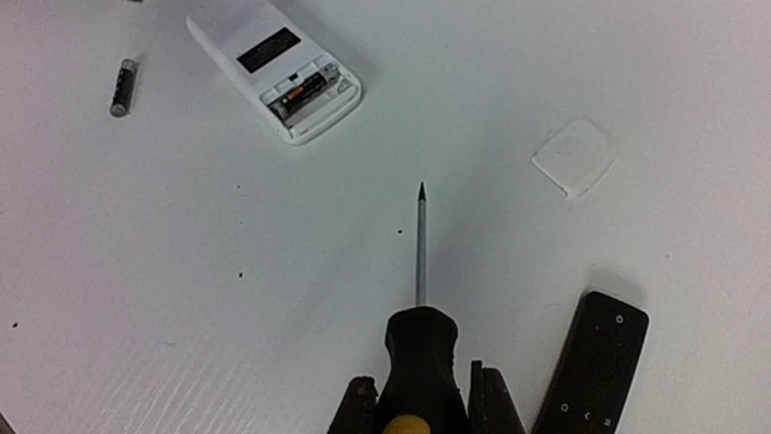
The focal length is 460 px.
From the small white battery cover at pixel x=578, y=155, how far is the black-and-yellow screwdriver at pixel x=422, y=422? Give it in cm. approximately 21.3 centimetres
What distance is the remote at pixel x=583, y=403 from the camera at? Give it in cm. approximately 18.4 centimetres
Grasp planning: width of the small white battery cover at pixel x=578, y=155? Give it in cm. approximately 3.6 centimetres
